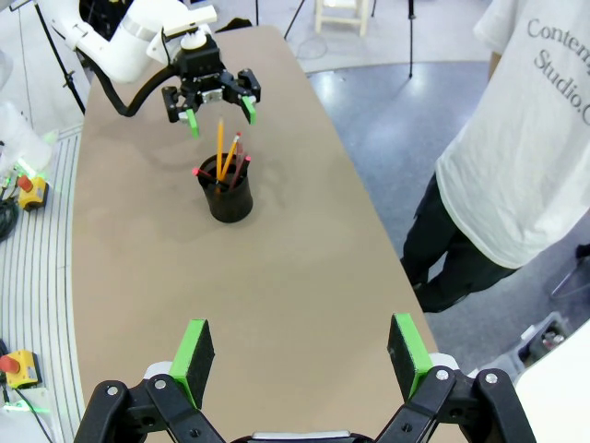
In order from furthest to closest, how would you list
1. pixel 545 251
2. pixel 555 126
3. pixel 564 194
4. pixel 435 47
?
1. pixel 435 47
2. pixel 545 251
3. pixel 564 194
4. pixel 555 126

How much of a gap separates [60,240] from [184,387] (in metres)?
0.850

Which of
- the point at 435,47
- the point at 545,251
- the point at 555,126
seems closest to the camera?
the point at 555,126

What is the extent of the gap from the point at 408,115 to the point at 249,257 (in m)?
1.923

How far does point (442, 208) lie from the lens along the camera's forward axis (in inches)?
31.68

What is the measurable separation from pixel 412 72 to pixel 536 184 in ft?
7.337

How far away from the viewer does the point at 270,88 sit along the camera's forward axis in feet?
2.542

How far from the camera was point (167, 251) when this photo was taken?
570 mm

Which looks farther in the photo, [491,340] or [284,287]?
[491,340]

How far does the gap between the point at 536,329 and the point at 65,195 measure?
195.1 centimetres

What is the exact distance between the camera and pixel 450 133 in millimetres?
2029

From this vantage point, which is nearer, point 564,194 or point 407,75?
point 564,194

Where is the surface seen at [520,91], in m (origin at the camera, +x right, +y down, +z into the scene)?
(0.386, -0.234, 0.449)

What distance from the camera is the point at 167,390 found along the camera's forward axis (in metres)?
0.087

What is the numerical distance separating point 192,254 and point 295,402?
303mm

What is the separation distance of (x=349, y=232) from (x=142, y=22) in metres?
0.513

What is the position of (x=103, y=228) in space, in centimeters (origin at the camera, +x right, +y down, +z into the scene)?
(-38.0, 0.0, 58.9)

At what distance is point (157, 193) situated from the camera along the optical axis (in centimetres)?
62.8

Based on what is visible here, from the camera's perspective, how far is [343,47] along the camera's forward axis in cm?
247.3

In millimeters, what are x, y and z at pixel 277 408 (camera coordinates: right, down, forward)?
(-28, 269, 452)

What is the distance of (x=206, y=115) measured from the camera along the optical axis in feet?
2.394

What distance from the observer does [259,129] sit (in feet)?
2.318

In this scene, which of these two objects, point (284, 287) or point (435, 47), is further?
point (435, 47)
